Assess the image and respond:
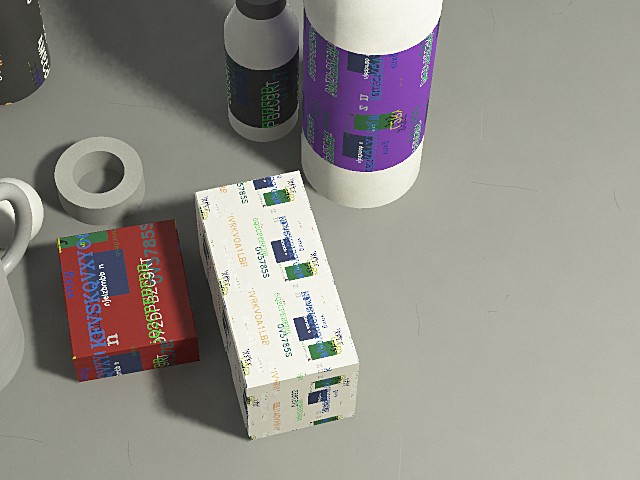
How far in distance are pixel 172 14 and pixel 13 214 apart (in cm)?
20.8

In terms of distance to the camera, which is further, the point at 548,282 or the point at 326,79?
the point at 548,282

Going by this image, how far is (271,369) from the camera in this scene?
0.769m

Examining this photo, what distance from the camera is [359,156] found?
0.859 meters

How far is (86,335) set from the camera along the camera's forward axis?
0.820 meters

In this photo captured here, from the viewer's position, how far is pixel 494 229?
0.900 metres

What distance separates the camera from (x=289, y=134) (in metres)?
0.935

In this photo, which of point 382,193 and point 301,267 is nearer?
point 301,267

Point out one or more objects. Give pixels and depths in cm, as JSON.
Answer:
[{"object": "box", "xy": [127, 300], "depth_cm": 83.2}]

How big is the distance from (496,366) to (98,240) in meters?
0.245

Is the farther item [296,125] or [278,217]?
[296,125]

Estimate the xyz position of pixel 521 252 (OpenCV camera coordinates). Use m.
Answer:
(0.124, 0.008, 0.891)

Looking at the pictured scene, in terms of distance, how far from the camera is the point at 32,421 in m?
0.825

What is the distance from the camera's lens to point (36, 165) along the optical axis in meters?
0.918

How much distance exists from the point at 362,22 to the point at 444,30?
0.776ft

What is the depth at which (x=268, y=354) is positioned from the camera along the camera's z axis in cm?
77.4

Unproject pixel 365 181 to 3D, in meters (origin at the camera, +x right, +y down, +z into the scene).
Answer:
(0.028, -0.036, 0.881)

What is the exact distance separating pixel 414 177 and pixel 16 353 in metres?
0.268
